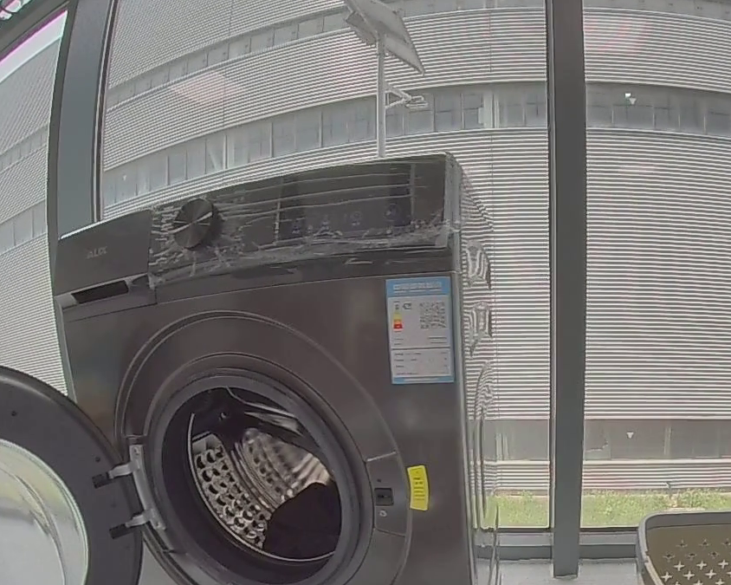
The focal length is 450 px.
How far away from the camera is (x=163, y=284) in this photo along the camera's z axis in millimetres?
586

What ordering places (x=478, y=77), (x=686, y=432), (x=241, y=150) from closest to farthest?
(x=686, y=432), (x=478, y=77), (x=241, y=150)

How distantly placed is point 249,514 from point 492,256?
2.492ft

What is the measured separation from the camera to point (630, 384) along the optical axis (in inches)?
36.92

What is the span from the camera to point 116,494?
59.1 cm

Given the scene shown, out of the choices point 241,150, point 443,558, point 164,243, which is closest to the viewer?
point 443,558

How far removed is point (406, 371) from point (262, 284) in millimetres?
191

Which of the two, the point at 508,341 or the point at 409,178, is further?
the point at 508,341

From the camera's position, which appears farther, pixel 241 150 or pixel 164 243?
pixel 241 150

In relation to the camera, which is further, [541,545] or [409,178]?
[541,545]

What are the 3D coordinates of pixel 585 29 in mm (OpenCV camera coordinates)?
(461, -664, 977)

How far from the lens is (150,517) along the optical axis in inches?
24.73

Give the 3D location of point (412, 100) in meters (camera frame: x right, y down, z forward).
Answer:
(0.096, -0.487, 1.162)

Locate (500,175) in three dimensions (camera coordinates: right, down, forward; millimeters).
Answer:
(303, -289, 1072)

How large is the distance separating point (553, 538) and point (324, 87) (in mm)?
1313

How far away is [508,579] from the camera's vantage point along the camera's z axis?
91.6 cm

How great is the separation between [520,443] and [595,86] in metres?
0.891

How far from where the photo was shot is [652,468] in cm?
91.6

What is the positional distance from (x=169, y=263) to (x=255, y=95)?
91.7cm

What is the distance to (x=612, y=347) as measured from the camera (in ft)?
3.133

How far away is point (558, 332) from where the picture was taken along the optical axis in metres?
0.899

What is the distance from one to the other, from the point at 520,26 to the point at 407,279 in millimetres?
950

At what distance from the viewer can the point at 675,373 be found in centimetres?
89.9
